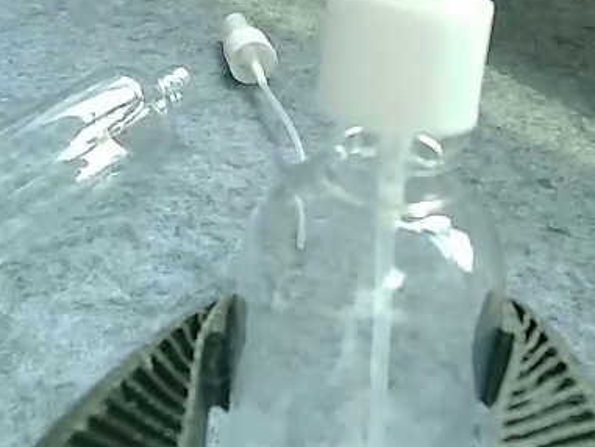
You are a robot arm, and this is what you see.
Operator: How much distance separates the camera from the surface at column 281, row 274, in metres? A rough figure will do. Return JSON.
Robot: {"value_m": 0.10}
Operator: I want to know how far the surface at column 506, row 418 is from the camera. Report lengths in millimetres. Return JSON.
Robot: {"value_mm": 97}
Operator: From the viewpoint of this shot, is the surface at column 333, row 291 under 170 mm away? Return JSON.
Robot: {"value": true}
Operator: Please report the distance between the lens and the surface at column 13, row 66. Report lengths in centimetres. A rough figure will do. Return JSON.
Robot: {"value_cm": 34}
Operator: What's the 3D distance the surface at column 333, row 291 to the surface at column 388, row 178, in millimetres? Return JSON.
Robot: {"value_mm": 17}
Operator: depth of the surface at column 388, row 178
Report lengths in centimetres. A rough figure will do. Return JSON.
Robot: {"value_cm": 9}
